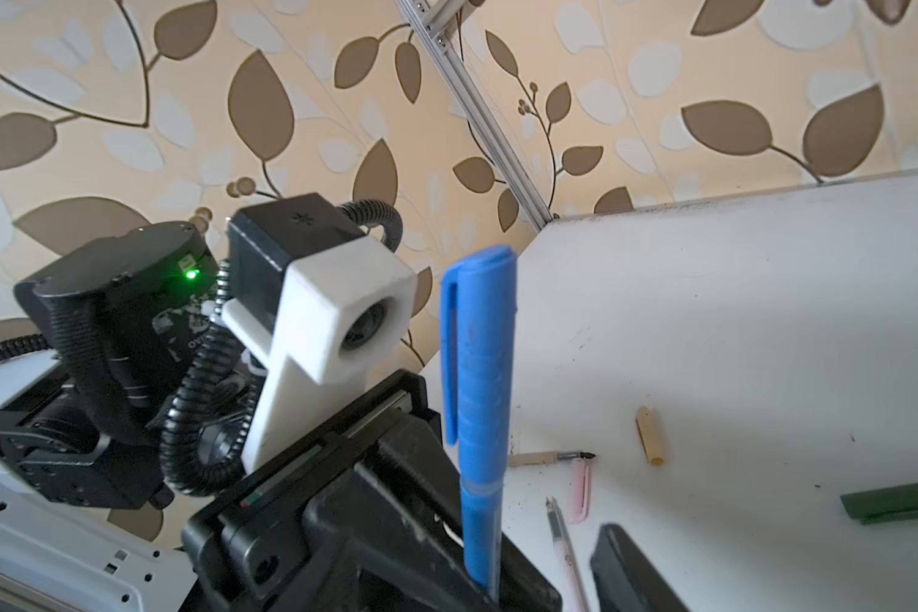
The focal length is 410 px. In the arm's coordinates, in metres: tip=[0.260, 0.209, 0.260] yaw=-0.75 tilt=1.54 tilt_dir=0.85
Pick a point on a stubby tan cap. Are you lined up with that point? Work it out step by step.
Stubby tan cap: pixel (651, 436)
Where the gripper would land if lowered straight down: below the picture
Offset right in the picture ≈ 0.032 m
Offset up in the picture ≈ 0.217 m
Picture right, in the arm's axes = (cos(yaw), sin(yaw)) = (cos(-0.75), sin(-0.75)) = (0.732, -0.682)
Picture up, in the arm's axes = (-sin(yaw), cos(yaw)) = (0.682, 0.732)
Move = offset right × picture right + offset up × picture up = 0.032 × (0.732, -0.682) + 0.217 × (0.682, 0.732) = (0.171, 0.137) m
Goal = tip + move = (0.260, 0.209) + (0.171, 0.137) = (0.431, 0.346) m
Length of the move = √(0.171² + 0.137²) = 0.219 m
Lined up (within 0.02 m)? 0.219 ≥ 0.02, so no
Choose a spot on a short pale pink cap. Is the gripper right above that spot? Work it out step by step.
Short pale pink cap: pixel (579, 489)
Where the gripper would land if lowered straight down: below the picture
Offset right in the picture ≈ -0.047 m
Offset up in the picture ≈ 0.203 m
Picture right, in the arm's axes = (cos(yaw), sin(yaw)) = (cos(-0.75), sin(-0.75)) = (0.732, -0.682)
Picture up, in the arm's axes = (-sin(yaw), cos(yaw)) = (0.682, 0.732)
Move = offset right × picture right + offset up × picture up = -0.047 × (0.732, -0.682) + 0.203 × (0.682, 0.732) = (0.104, 0.181) m
Goal = tip + move = (0.260, 0.209) + (0.104, 0.181) = (0.364, 0.390) m
Length of the move = √(0.104² + 0.181²) = 0.209 m
Lined up (within 0.02 m)? 0.209 ≥ 0.02, so no
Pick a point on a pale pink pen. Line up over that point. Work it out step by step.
Pale pink pen: pixel (564, 549)
Where the gripper would land if lowered straight down: below the picture
Offset right in the picture ≈ -0.074 m
Offset up in the picture ≈ 0.158 m
Picture right, in the arm's axes = (cos(yaw), sin(yaw)) = (cos(-0.75), sin(-0.75)) = (0.732, -0.682)
Picture up, in the arm's axes = (-sin(yaw), cos(yaw)) = (0.682, 0.732)
Move = offset right × picture right + offset up × picture up = -0.074 × (0.732, -0.682) + 0.158 × (0.682, 0.732) = (0.054, 0.166) m
Goal = tip + move = (0.260, 0.209) + (0.054, 0.166) = (0.314, 0.375) m
Length of the move = √(0.054² + 0.166²) = 0.175 m
Lined up before the move (within 0.02 m)? 0.175 ≥ 0.02, so no
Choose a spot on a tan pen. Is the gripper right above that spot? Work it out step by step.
Tan pen: pixel (549, 458)
Where the gripper would land if lowered straight down: below the picture
Offset right in the picture ≈ -0.070 m
Offset up in the picture ≈ 0.248 m
Picture right, in the arm's axes = (cos(yaw), sin(yaw)) = (cos(-0.75), sin(-0.75)) = (0.732, -0.682)
Picture up, in the arm's axes = (-sin(yaw), cos(yaw)) = (0.682, 0.732)
Move = offset right × picture right + offset up × picture up = -0.070 × (0.732, -0.682) + 0.248 × (0.682, 0.732) = (0.118, 0.229) m
Goal = tip + move = (0.260, 0.209) + (0.118, 0.229) = (0.378, 0.438) m
Length of the move = √(0.118² + 0.229²) = 0.258 m
Lined up (within 0.02 m)? 0.258 ≥ 0.02, so no
